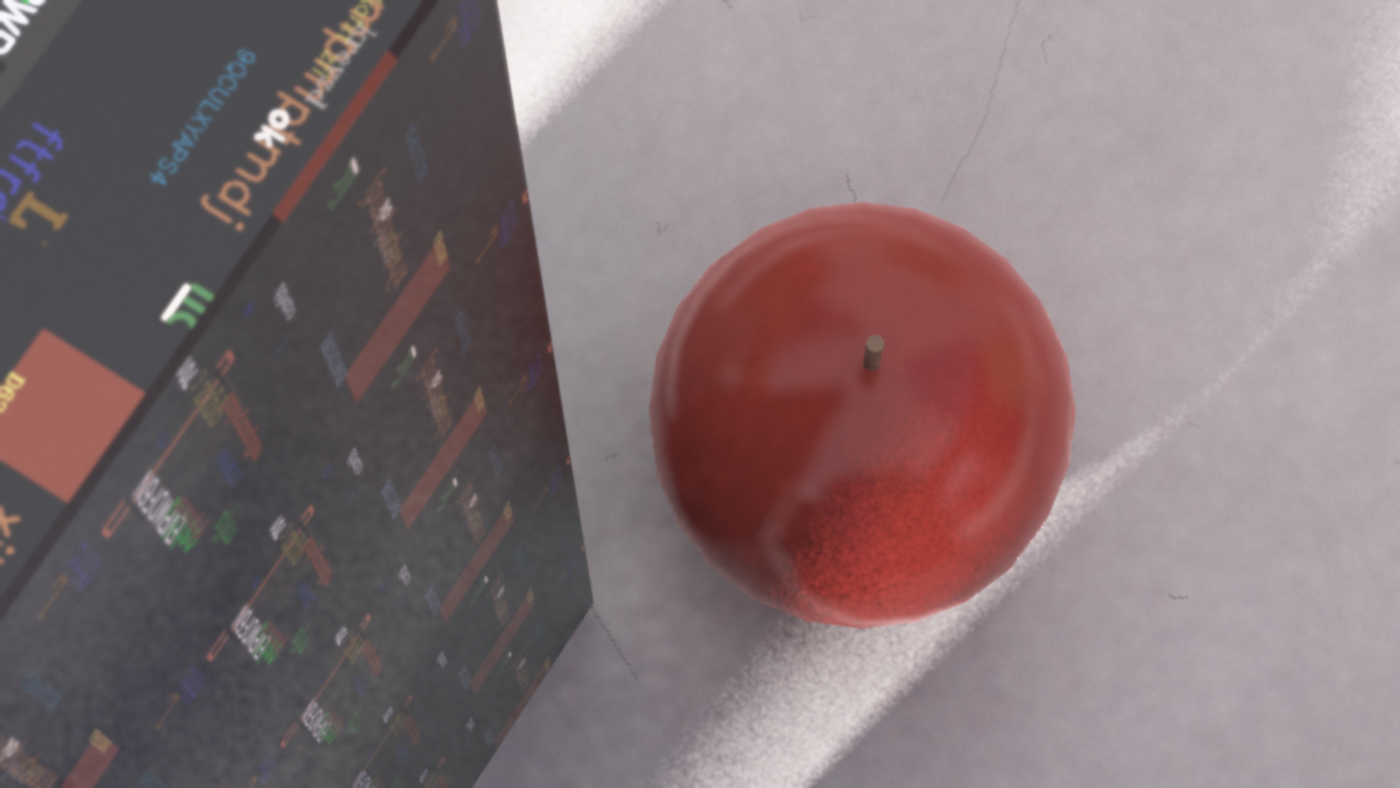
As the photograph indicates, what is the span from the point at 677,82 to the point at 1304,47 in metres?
0.106

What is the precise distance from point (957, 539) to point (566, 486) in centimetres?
6.8

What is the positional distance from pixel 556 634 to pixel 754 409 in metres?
0.056

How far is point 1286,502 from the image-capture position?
510 millimetres

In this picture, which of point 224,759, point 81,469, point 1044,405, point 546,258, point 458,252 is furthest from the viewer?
point 546,258

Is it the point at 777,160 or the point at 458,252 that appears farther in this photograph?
the point at 777,160

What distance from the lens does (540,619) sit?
1.522ft

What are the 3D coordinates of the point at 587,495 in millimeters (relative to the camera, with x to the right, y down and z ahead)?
(-18, 17, 510)

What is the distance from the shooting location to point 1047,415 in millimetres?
464

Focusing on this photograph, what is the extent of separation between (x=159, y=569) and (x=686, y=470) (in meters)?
0.209

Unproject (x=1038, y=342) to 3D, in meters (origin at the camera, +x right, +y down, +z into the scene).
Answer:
(0.050, -0.008, 0.466)

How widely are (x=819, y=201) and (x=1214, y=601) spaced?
93mm

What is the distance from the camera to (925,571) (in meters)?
0.461

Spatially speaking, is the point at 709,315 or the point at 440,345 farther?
the point at 709,315

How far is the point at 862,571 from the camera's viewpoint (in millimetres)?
459

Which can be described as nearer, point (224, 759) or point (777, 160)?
point (224, 759)

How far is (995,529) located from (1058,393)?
0.91 inches

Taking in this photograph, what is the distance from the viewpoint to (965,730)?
1.641 feet

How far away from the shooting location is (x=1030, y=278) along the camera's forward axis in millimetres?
520

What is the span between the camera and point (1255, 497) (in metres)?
0.510

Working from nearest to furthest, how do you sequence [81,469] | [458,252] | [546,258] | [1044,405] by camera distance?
[81,469] < [458,252] < [1044,405] < [546,258]

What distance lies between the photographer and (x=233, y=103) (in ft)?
0.790

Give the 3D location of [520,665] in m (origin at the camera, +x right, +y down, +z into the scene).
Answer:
(-0.027, 0.041, 0.471)
